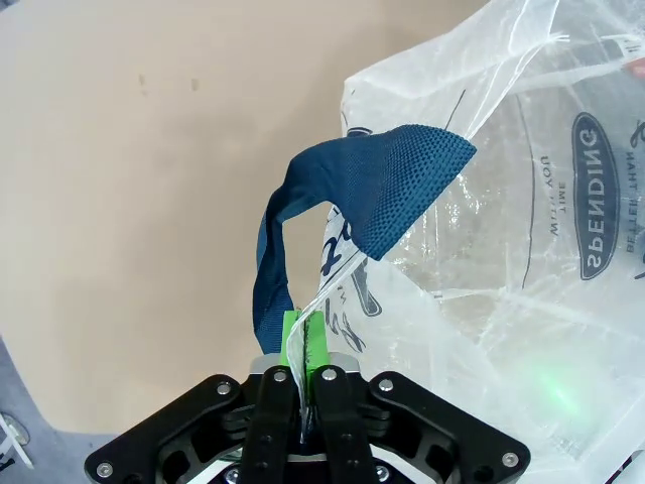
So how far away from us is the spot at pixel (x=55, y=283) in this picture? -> It's roughly 0.356 m from the lens.
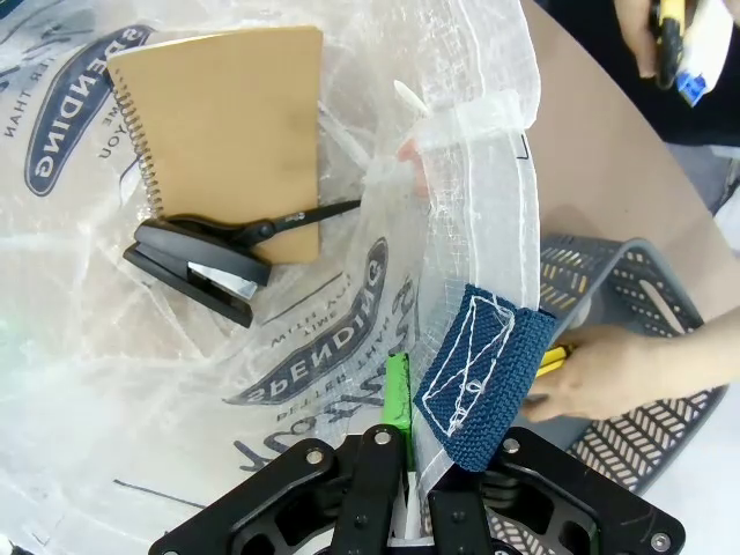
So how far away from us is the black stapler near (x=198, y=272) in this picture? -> It's roughly 0.297 m from the lens.
